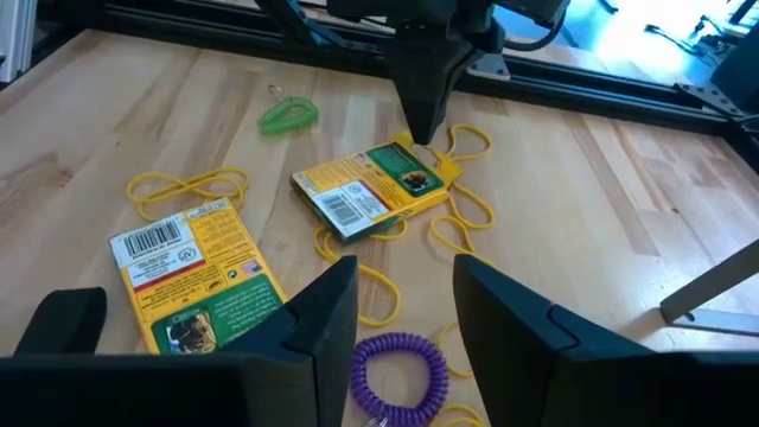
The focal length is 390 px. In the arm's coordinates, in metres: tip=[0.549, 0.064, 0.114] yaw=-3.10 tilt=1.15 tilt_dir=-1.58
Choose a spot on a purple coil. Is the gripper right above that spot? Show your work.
Purple coil: at (397, 368)
Where the gripper would land: (371, 411)
Error right in the picture ≈ 0.015 m
Error up in the picture ≈ 0.024 m
Picture right, in the arm's axes = (cos(yaw), sin(yaw)) = (cos(-3.10), sin(-3.10)) = (-0.999, -0.042)
Picture up, in the arm's axes = (-sin(yaw), cos(yaw)) = (0.042, -0.999)
Move = error right × picture right + error up × picture up = 0.015 × (-0.999, -0.042) + 0.024 × (0.042, -0.999) = (-0.014, -0.025) m
Goal = tip + move = (0.549, 0.064) + (-0.014, -0.025) = (0.535, 0.039) m
Distance to move = √((-0.014)² + (-0.025)²) = 0.029 m
Lined up (within 0.02 m)? 0.029 ≥ 0.02, so no
